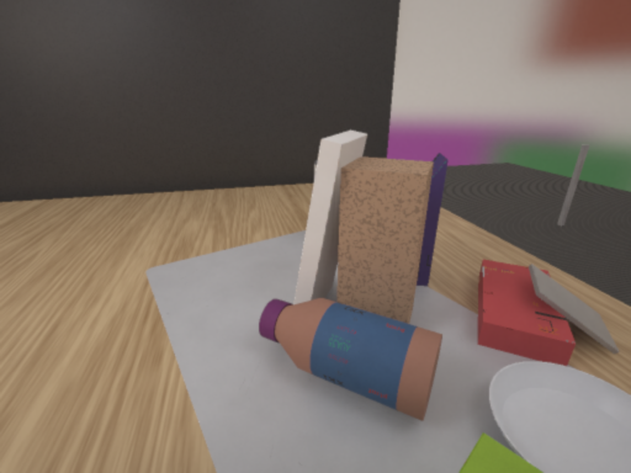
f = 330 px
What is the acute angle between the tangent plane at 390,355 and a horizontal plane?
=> 40°
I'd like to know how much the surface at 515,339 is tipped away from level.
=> 90°
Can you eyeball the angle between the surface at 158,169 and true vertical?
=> 0°
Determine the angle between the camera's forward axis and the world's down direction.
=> 67°
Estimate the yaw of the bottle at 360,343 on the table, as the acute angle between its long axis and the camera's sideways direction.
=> 28°
